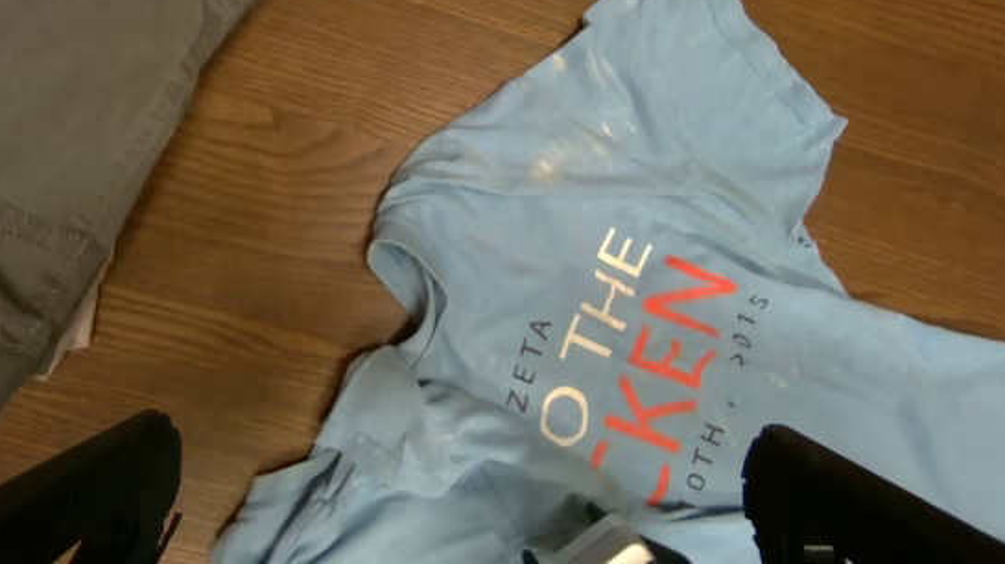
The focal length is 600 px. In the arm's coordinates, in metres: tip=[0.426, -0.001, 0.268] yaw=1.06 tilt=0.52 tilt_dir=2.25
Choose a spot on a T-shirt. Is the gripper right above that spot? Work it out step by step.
T-shirt: pixel (646, 327)
Spot straight below the gripper: (371, 300)
Offset right in the image ~ 0.178 m
Offset up in the image ~ -0.018 m
Image right, in the arm's axes = (cos(yaw), sin(yaw)) = (cos(1.06), sin(1.06)) = (0.489, 0.872)
Image up, in the arm's axes = (-sin(yaw), cos(yaw)) = (-0.872, 0.489)
Move = offset right * image right + offset up * image up = 0.178 * (0.489, 0.872) + (-0.018) * (-0.872, 0.489) = (0.103, 0.146) m
Target = tip + move = (0.426, -0.001) + (0.103, 0.146) = (0.529, 0.145) m
Length of the move = sqrt(0.103**2 + 0.146**2) = 0.179 m
Lined up (within 0.02 m)? 0.179 >= 0.02, so no
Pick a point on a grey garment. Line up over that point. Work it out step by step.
Grey garment: pixel (61, 8)
Spot straight below the gripper: (371, 300)
Offset right in the image ~ -0.143 m
Offset up in the image ~ 0.137 m
Image right, in the arm's axes = (cos(yaw), sin(yaw)) = (cos(1.06), sin(1.06)) = (0.489, 0.872)
Image up, in the arm's axes = (-sin(yaw), cos(yaw)) = (-0.872, 0.489)
Move = offset right * image right + offset up * image up = -0.143 * (0.489, 0.872) + 0.137 * (-0.872, 0.489) = (-0.189, -0.058) m
Target = tip + move = (0.426, -0.001) + (-0.189, -0.058) = (0.237, -0.059) m
Length of the move = sqrt((-0.189)**2 + (-0.058)**2) = 0.198 m
Lined up to begin with (within 0.02 m)? 0.198 >= 0.02, so no
